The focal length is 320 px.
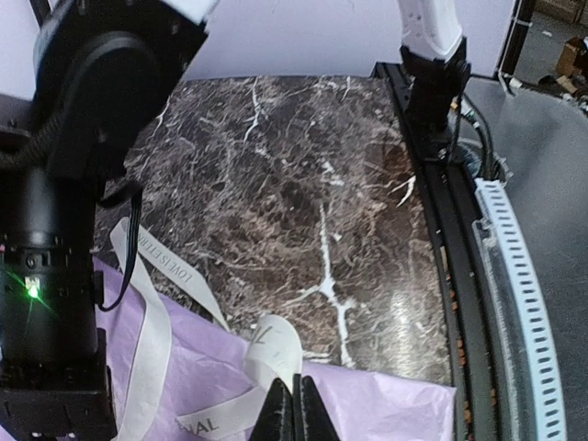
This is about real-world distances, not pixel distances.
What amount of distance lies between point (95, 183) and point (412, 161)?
36.9 centimetres

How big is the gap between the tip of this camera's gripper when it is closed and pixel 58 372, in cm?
10.4

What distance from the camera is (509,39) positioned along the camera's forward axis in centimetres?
45.3

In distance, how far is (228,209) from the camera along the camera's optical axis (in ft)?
1.15

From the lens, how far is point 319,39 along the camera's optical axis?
0.54 m

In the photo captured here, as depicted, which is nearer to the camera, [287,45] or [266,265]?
[266,265]

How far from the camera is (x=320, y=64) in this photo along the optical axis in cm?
58.9

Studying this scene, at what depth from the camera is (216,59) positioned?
1.899ft

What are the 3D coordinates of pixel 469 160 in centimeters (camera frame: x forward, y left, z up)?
(38.4, -25.6, 8.6)

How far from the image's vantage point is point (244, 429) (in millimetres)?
183

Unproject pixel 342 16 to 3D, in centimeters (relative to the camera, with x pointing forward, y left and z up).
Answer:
(50.5, -10.7, 39.0)

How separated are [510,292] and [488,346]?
0.219 ft

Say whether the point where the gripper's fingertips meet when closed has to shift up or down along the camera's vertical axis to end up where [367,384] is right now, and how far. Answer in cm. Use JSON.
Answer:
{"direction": "down", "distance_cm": 6.5}

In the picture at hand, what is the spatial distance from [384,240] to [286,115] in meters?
0.25

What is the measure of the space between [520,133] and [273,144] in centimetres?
42.3

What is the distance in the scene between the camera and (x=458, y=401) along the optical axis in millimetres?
212

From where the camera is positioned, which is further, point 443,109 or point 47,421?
point 443,109

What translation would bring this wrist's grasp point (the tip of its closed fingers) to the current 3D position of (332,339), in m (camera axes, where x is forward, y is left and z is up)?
(0.164, -0.037, -0.047)

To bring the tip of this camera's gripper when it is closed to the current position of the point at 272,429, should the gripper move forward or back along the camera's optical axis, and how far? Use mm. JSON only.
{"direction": "back", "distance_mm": 31}

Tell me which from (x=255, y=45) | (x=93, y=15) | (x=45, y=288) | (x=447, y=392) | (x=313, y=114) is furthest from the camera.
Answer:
(x=255, y=45)

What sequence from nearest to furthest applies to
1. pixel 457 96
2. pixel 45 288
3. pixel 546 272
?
pixel 45 288 < pixel 546 272 < pixel 457 96

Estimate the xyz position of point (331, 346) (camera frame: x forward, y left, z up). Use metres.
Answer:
(0.252, -0.039, -0.106)

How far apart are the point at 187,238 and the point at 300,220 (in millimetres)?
123

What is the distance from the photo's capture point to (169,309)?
0.24 meters

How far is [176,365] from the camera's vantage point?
0.653 ft

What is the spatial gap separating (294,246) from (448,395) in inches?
7.93
